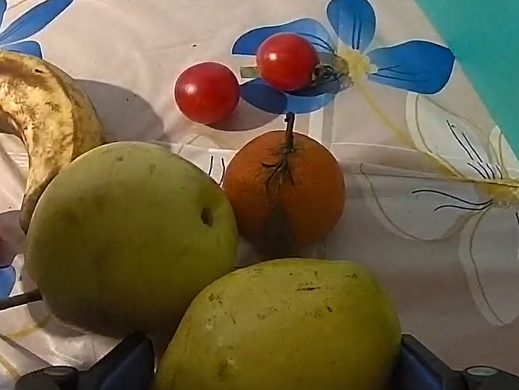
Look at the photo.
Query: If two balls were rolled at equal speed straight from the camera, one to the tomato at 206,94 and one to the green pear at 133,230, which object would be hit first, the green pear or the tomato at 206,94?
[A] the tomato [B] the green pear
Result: B
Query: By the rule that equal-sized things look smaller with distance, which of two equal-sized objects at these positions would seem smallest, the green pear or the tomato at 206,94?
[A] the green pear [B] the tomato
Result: B
